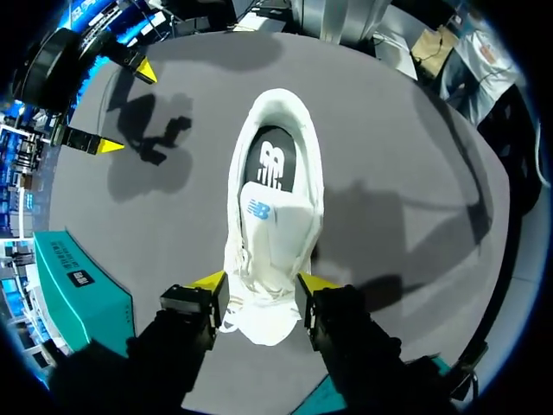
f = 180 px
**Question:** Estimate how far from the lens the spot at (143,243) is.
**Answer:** 0.258 m

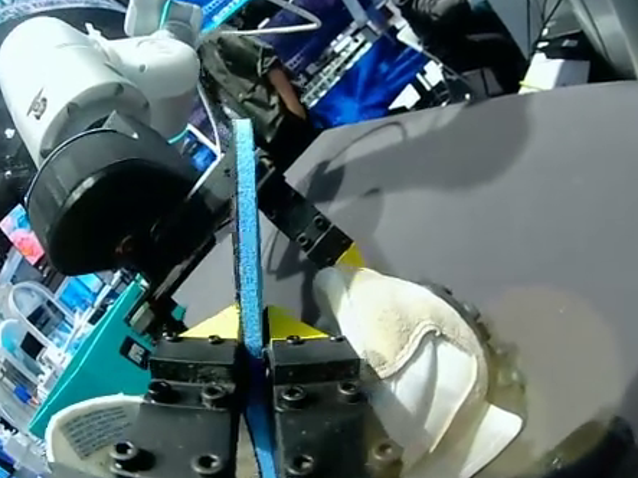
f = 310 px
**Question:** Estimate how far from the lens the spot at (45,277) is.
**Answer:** 4.158 m

